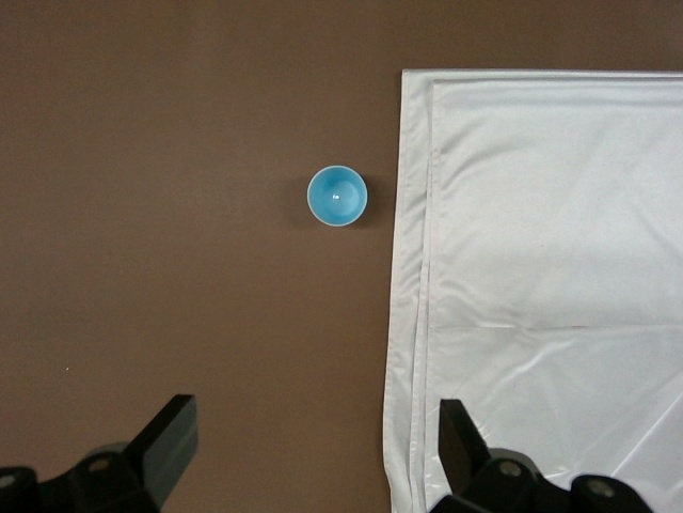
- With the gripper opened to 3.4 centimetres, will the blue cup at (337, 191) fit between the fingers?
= no
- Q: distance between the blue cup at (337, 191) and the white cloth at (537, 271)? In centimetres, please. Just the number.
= 31.3
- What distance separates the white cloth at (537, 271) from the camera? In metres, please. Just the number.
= 0.602
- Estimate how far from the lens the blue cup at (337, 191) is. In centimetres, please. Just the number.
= 59.8
